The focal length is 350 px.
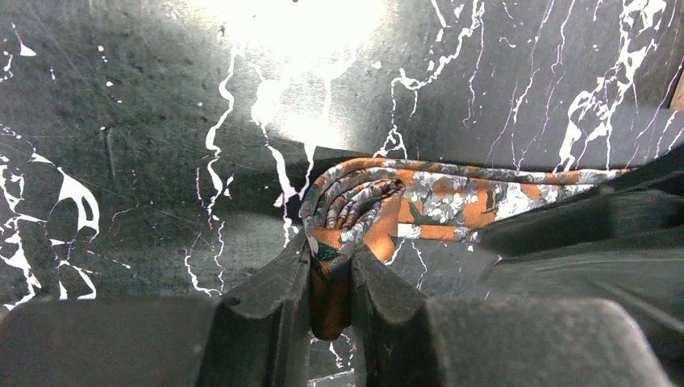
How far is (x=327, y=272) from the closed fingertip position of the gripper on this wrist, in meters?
0.032

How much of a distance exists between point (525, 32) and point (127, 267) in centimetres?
24.4

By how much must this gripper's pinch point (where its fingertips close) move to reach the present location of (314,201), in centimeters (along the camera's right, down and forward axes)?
(-0.7, -1.5, 0.3)

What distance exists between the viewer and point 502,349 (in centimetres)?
3.1

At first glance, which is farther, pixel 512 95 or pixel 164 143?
pixel 512 95

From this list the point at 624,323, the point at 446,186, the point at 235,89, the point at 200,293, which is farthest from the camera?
the point at 446,186

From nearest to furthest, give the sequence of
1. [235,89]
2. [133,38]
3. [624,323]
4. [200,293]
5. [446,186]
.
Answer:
[624,323]
[133,38]
[235,89]
[200,293]
[446,186]

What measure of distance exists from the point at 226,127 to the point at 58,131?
0.203ft

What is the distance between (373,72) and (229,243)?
0.366 feet

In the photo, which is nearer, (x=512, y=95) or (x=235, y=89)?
(x=235, y=89)

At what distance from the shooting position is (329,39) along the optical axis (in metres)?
0.157

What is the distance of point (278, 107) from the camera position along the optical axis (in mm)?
160

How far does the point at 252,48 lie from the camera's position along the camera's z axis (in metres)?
0.146

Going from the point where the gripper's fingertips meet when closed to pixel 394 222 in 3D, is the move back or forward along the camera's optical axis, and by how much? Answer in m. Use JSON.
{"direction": "forward", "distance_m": 0.036}

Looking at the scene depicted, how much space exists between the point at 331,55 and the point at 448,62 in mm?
68

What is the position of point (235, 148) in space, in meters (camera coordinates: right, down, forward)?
(-0.046, -0.022, 0.160)

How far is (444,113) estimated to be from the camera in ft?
0.646

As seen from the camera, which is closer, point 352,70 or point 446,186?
point 352,70

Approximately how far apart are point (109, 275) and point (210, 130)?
0.271 ft

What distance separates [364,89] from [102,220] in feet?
0.439

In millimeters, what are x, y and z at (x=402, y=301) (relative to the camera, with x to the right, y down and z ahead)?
(14, 22, 75)

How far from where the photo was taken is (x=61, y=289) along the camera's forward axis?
0.504ft

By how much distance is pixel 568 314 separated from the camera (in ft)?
0.107

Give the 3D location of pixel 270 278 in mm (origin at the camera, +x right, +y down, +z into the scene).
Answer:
(-17, 21, 91)

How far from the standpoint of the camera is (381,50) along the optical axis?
0.553 ft

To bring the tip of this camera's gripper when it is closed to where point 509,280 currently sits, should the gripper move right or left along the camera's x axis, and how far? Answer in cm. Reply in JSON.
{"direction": "right", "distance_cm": 7.0}

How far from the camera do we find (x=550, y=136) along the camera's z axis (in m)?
0.239
